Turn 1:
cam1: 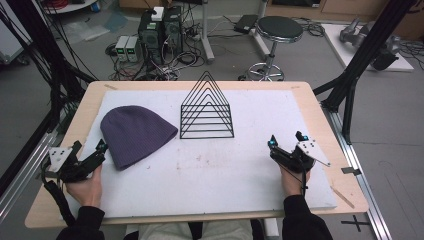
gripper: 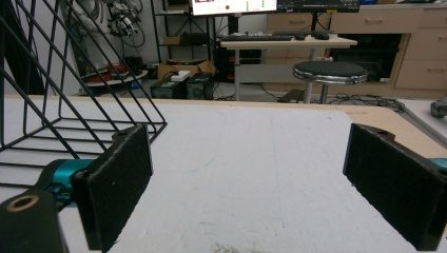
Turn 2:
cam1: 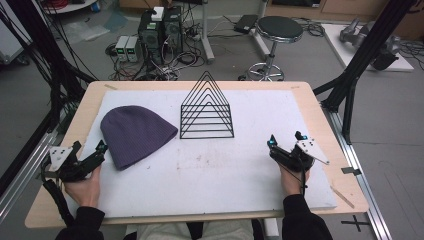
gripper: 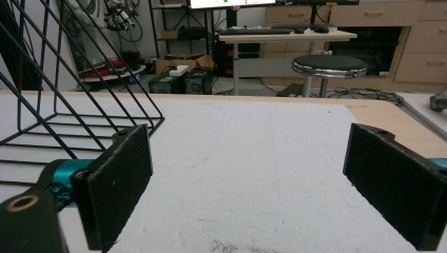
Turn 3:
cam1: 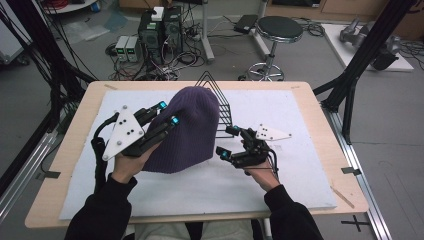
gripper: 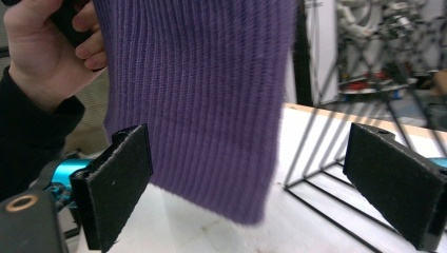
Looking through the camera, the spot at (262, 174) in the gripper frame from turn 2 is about 23.0 centimeters away.
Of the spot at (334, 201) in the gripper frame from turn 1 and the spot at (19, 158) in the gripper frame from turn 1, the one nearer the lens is the spot at (334, 201) in the gripper frame from turn 1.
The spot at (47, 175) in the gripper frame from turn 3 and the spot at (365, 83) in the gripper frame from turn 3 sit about 308.7 centimeters from each other.
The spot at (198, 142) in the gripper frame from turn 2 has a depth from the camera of 28.9 centimeters.
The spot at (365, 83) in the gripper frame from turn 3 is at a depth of 260.5 centimeters.
